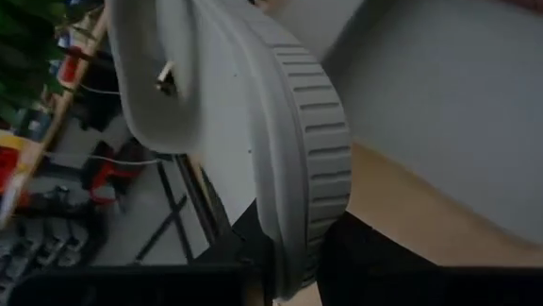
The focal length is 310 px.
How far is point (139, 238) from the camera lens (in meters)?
2.37

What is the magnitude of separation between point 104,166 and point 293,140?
108.53 inches

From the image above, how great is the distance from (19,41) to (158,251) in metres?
2.12

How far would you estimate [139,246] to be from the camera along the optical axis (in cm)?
235.1

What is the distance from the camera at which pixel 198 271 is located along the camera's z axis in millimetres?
36

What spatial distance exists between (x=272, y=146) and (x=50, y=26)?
0.35 m

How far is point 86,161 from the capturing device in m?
2.59

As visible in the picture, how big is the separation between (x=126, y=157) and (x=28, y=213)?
993 mm

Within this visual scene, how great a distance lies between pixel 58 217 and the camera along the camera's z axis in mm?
2679

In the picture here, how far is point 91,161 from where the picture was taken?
2.49 metres

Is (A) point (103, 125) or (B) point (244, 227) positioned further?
(A) point (103, 125)

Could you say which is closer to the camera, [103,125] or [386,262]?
[386,262]

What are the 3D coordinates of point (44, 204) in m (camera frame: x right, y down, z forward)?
(-2.068, 0.468, 2.703)

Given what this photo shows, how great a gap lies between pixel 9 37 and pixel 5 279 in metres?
3.32

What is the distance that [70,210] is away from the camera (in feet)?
9.16

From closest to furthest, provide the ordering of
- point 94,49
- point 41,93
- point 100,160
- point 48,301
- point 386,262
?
point 48,301, point 386,262, point 41,93, point 94,49, point 100,160

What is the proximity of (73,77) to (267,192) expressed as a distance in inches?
84.28

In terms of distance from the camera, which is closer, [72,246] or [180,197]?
[180,197]

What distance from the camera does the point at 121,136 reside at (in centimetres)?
274.2

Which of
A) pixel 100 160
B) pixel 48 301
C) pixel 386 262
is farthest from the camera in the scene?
pixel 100 160

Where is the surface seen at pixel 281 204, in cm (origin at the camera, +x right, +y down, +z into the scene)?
(0.2, 1.2, 7.4)

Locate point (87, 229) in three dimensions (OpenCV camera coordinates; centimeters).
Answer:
(-169.9, 69.9, 274.3)

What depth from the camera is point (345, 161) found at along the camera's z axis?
0.08 m
